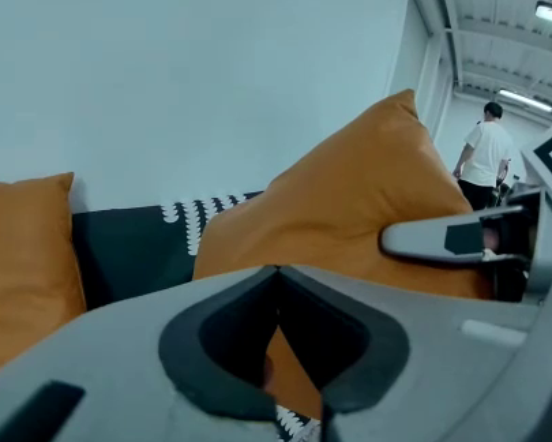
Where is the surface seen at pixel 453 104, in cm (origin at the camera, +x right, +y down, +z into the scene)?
(420.1, -245.6, 335.8)

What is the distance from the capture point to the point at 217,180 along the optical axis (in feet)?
2.238

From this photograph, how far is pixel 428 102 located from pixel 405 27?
1.322 meters

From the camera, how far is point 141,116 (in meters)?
0.416

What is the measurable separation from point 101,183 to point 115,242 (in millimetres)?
162

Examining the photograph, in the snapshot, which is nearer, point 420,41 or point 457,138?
point 420,41

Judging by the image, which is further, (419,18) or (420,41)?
(420,41)

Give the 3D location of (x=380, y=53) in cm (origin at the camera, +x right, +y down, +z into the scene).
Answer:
(67.5, -100.7, 92.0)

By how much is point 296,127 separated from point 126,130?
24.66 inches

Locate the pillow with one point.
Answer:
(345, 205)

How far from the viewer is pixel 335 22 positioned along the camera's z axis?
23.76 inches

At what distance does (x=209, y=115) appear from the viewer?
1.749 feet

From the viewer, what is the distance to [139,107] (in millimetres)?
400

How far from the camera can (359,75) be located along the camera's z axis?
34.95 inches

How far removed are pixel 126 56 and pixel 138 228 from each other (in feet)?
1.473

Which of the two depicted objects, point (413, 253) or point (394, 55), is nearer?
point (413, 253)

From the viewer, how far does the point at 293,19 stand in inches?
19.54

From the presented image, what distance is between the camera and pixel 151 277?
0.584m
